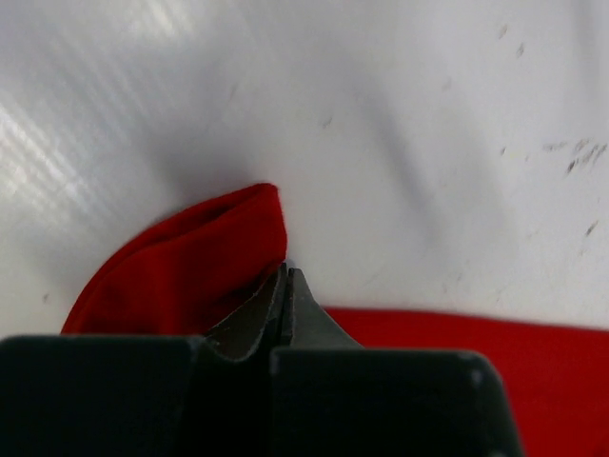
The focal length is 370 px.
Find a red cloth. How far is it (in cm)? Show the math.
Location: (178, 278)
Edges: (70, 332), (283, 226)
Size in pixels = √((283 − 70)² + (332 − 226)²) = 238 px
Physical size ≈ 8.3 cm
Depth = focal length × physical size / size in pixels = 370 × 8.3 / 238 = 12.9 cm
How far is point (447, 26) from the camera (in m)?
0.136
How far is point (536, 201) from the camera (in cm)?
18.3
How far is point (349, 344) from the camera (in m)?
0.080
